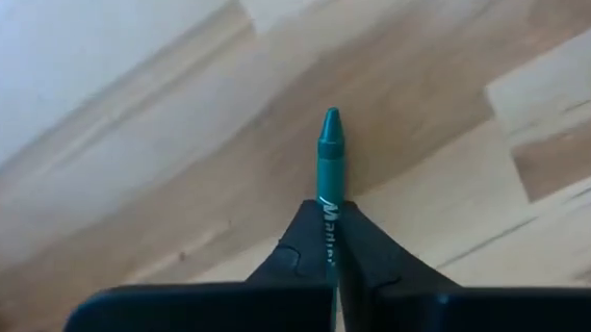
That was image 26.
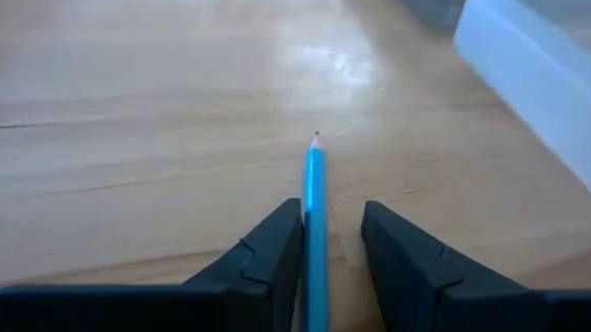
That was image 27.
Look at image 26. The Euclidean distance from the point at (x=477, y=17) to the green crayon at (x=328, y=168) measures 5.5 cm.
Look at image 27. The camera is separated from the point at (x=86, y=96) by 11.9 cm.
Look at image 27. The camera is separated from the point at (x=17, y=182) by 9.8 cm.
